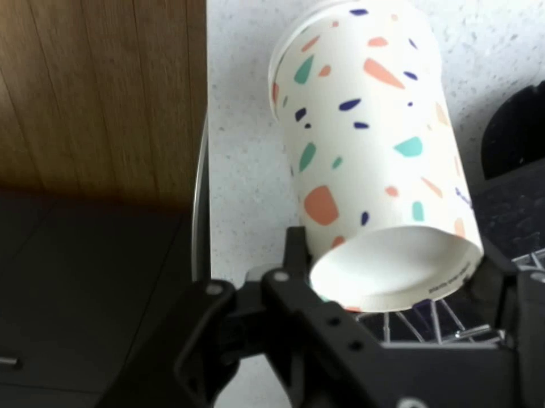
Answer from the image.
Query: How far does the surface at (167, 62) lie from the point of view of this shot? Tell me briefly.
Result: The z-distance from the camera to the surface at (167, 62) is 123.7 centimetres.
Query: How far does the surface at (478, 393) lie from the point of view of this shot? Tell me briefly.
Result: The z-distance from the camera to the surface at (478, 393) is 7.9 centimetres.
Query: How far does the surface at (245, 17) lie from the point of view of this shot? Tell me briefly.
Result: The z-distance from the camera to the surface at (245, 17) is 22.7 centimetres.
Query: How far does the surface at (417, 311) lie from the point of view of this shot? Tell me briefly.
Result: The z-distance from the camera to the surface at (417, 311) is 22.2 centimetres.
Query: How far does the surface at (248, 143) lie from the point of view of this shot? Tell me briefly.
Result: The z-distance from the camera to the surface at (248, 143) is 27.8 centimetres.
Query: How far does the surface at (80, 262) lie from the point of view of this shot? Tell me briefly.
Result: The z-distance from the camera to the surface at (80, 262) is 128.8 centimetres.
